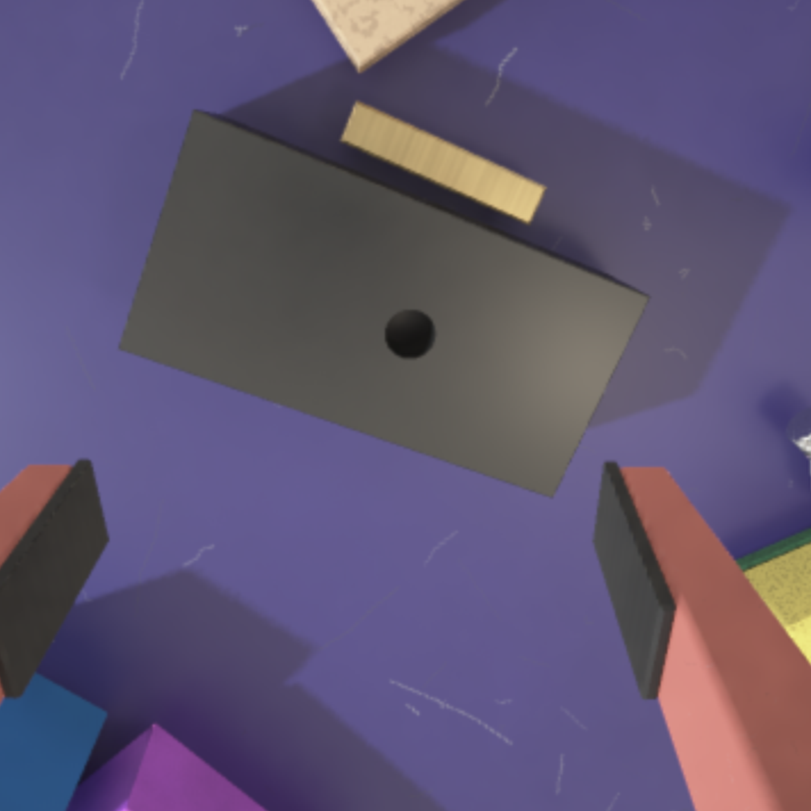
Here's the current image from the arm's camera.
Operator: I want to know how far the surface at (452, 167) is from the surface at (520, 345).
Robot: Around 5 cm.
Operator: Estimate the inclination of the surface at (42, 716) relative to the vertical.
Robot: Around 0 degrees.
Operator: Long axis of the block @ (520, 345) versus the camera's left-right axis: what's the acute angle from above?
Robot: Around 22 degrees.
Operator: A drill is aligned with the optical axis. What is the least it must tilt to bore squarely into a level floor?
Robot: Around 20 degrees.
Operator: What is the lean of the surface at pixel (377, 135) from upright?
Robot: Around 90 degrees.
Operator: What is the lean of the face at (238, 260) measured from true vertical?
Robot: Around 90 degrees.
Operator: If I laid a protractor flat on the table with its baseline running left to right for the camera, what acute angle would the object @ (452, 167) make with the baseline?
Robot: Around 23 degrees.
